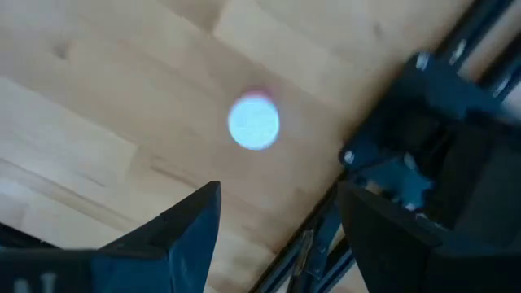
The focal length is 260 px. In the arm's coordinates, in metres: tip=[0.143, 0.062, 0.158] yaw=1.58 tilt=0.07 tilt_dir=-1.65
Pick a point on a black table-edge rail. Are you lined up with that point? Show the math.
Black table-edge rail: at (456, 57)
Going straight down, the gripper lands at: (281, 111)
Error right in the picture: about 0.150 m
Error up in the picture: about 0.051 m
Picture right, in the arm's axes = (cos(yaw), sin(yaw)) = (cos(1.58), sin(1.58)) = (-0.009, 1.000)
Picture up, in the arm's axes = (-sin(yaw), cos(yaw)) = (-1.000, -0.009)
Move = error right * picture right + error up * picture up = 0.150 * (-0.009, 1.000) + 0.051 * (-1.000, -0.009) = (-0.052, 0.150) m
New position = tip + move = (0.143, 0.062) + (-0.052, 0.150) = (0.091, 0.212) m
Length of the move = sqrt((-0.052)^2 + 0.150^2) = 0.159 m
Lined up (within 0.02 m)? 0.159 >= 0.02, so no
